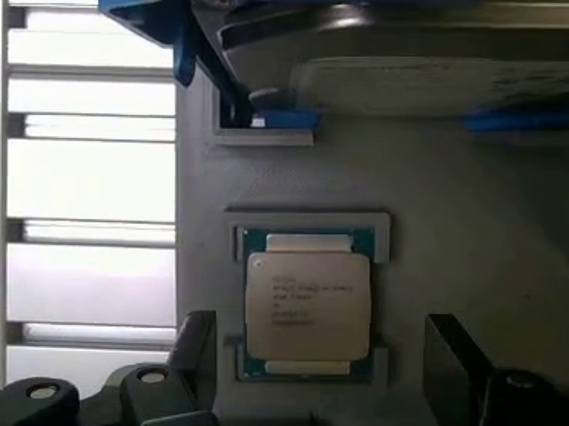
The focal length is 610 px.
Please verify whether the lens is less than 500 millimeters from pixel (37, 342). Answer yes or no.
Yes
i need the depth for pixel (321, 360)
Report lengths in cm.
Around 21.1 centimeters
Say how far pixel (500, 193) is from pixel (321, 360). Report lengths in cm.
Around 8.6 centimeters
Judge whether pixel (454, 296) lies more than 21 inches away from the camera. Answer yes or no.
No
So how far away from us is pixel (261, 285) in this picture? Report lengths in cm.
Around 20.8 centimeters
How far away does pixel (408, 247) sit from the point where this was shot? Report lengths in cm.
Around 21.9 centimeters
